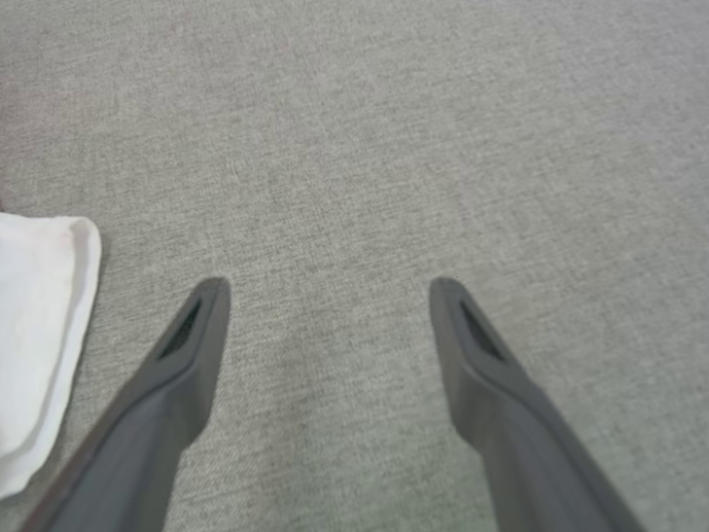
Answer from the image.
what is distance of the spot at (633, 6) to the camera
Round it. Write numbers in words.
twenty-three centimetres

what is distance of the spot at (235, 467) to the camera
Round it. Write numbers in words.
thirteen centimetres

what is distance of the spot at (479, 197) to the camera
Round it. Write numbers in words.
seventeen centimetres

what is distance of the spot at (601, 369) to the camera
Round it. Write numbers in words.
fifteen centimetres

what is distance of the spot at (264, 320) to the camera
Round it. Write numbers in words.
fifteen centimetres

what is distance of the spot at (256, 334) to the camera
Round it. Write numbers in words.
fifteen centimetres

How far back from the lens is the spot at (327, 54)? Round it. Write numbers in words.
twenty-one centimetres

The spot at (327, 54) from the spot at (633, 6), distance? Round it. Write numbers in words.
fourteen centimetres

